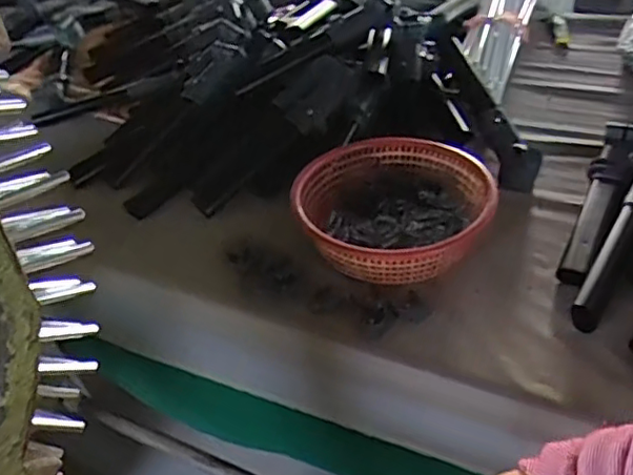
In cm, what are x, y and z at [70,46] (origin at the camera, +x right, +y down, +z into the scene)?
(-65.5, -50.9, 171.5)

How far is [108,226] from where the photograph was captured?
1.110m

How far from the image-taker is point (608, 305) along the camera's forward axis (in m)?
0.864

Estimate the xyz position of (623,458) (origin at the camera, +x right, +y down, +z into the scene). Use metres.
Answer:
(0.150, 0.109, 0.315)

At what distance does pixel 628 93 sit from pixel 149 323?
1074 millimetres

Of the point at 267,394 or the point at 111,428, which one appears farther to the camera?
the point at 111,428

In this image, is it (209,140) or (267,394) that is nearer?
(267,394)

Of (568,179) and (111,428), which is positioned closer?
(568,179)

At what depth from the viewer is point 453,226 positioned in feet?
3.300

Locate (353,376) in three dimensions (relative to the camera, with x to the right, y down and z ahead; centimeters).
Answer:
(5.1, 18.9, 87.3)

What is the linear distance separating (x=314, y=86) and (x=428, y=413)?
23.98 inches

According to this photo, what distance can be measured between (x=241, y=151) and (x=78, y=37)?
80.2 cm

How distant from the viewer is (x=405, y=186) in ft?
3.567

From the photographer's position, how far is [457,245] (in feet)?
2.865

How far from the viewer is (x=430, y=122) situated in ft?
3.840

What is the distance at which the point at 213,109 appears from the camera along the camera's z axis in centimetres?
117.6

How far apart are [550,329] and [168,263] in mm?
577

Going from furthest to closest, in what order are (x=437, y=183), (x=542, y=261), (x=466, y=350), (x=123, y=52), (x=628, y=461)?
(x=123, y=52)
(x=437, y=183)
(x=542, y=261)
(x=466, y=350)
(x=628, y=461)

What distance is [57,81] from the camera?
5.128 feet

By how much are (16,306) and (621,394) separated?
2.389 ft

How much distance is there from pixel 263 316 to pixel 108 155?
54.5 cm

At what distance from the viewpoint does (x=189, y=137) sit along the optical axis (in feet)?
3.864

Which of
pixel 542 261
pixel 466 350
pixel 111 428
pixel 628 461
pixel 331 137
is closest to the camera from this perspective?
pixel 628 461
